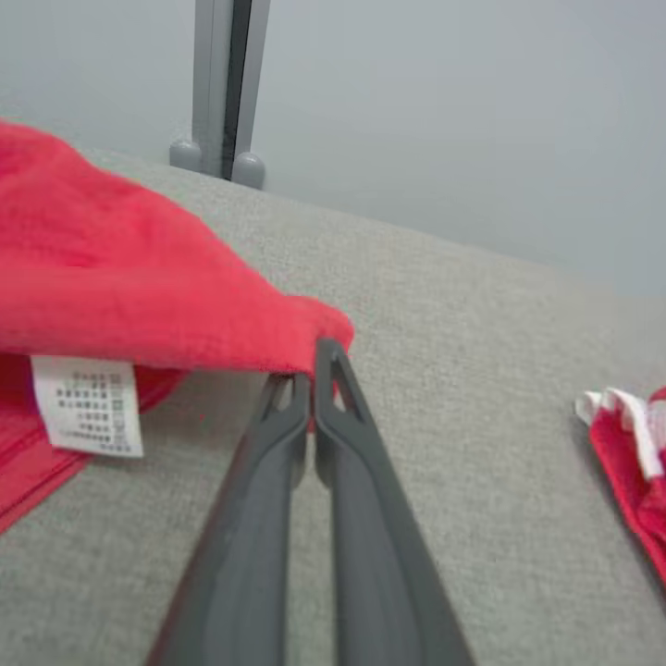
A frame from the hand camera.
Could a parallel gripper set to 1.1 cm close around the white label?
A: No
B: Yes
A
